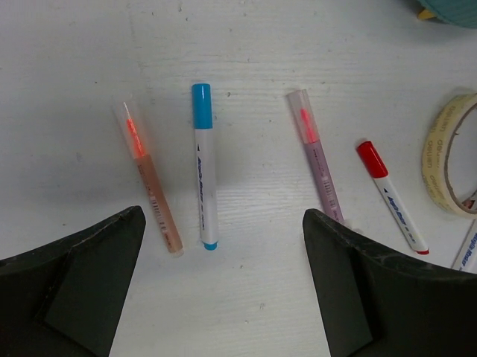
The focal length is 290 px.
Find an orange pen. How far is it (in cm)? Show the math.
Location: (127, 111)
Opposite edges: (123, 102), (174, 255)
Apparent size = √((174 − 123)² + (255 − 102)²) = 161 px
Actual size ≈ 11.9 cm
Depth = focal length × actual size ÷ apparent size = 290 × 11.9 ÷ 161 = 21.4 cm
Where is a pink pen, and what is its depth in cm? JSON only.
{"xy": [299, 100], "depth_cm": 21.2}
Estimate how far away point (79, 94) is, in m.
0.19
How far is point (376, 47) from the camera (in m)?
0.22
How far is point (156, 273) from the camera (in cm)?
23.2
